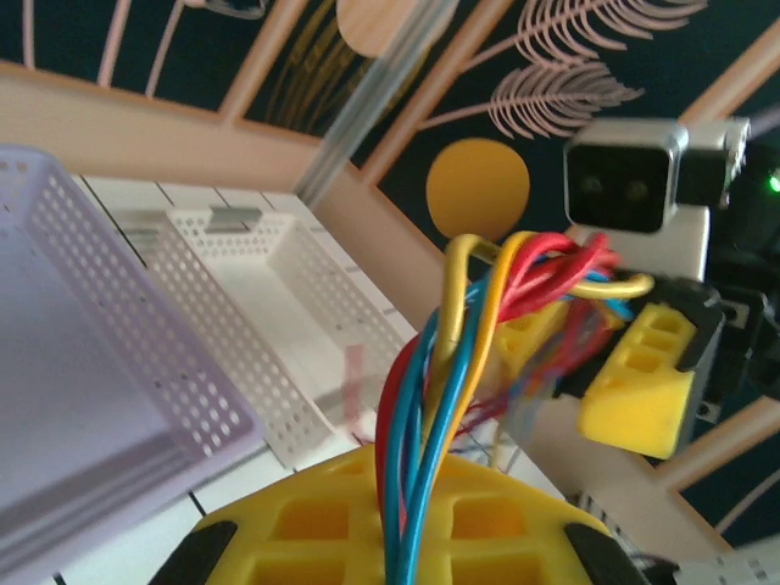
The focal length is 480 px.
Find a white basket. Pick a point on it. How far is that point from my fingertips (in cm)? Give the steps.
Where the fingertips would meet: pixel (394, 470), depth ≈ 9.4 cm
White basket: pixel (277, 311), depth ≈ 61.5 cm
Ahead = object depth - fingertip depth = 61.5 - 9.4 = 52.1 cm
Right of the fingertips ≈ -14.2 cm
Down from the fingertips ≈ -1.4 cm
Total distance = sqrt(ahead^2 + right^2 + down^2) = sqrt(52.1^2 + (-14.2)^2 + (-1.4)^2) = 54.0 cm
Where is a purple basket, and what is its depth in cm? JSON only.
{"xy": [120, 413], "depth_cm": 38.8}
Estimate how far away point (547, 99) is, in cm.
73.4
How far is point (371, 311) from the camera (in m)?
0.619
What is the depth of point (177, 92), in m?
0.594
